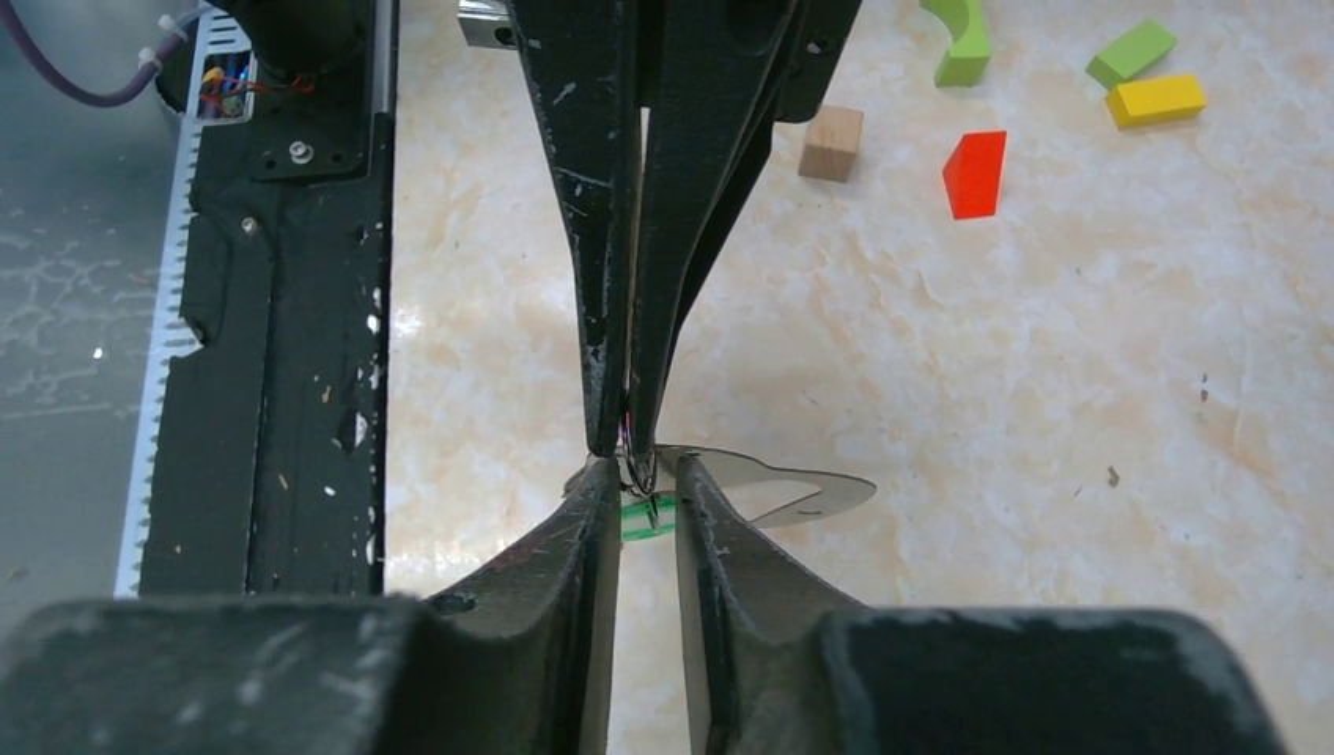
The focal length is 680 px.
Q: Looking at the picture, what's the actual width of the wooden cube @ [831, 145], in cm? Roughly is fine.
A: Roughly 3 cm
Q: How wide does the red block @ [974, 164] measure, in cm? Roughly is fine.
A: Roughly 3 cm
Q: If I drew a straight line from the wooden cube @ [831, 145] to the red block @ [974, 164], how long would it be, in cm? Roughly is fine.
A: Roughly 8 cm
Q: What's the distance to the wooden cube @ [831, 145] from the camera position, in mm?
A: Roughly 386 mm
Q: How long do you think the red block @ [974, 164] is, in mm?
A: Roughly 47 mm
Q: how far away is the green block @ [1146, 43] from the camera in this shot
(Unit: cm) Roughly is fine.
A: Roughly 43 cm
